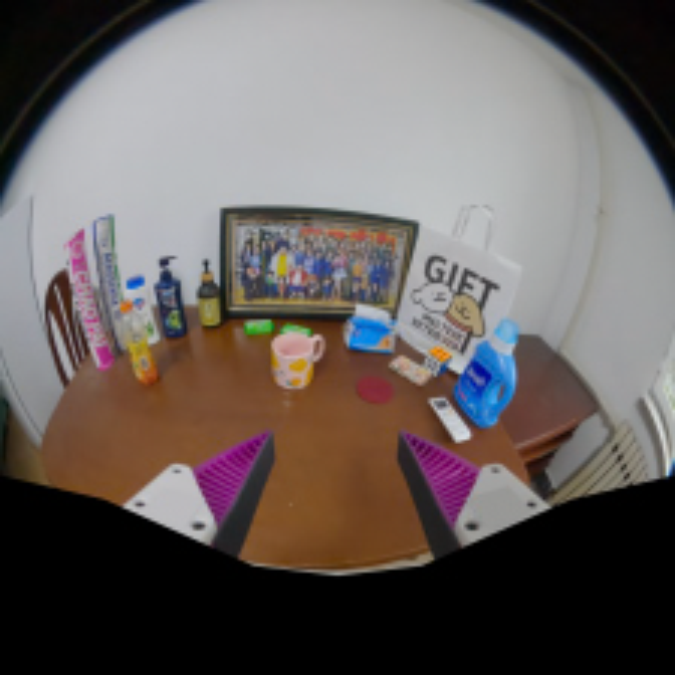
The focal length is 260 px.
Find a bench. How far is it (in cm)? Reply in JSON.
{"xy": [302, 453], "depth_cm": 44.7}
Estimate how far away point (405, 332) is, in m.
0.80
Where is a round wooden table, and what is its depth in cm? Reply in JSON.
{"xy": [212, 423], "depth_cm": 46.7}
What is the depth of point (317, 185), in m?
0.72
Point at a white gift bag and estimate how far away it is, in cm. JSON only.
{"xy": [459, 287], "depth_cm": 62.8}
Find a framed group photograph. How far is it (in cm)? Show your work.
Pixel: (317, 260)
Endpoints: (317, 314), (319, 211)
Span in the image = √((319 − 317)² + (314 − 211)²) = 103 px
True span ≈ 32.6 cm
Depth = focal length × true span / span in the image = 260 × 32.6 / 103 = 82.3 cm
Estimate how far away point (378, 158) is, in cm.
69.6
